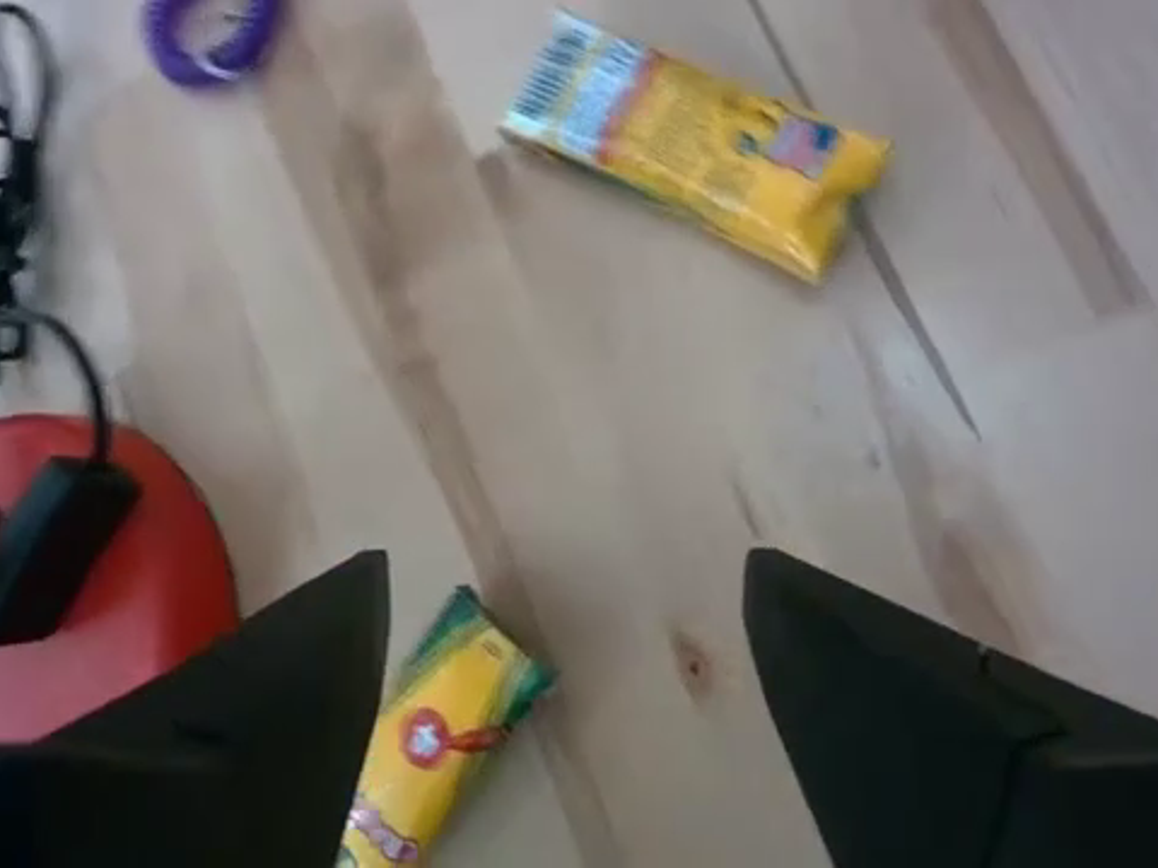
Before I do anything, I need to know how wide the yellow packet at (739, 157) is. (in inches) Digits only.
1.2
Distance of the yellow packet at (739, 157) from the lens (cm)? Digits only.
18.3
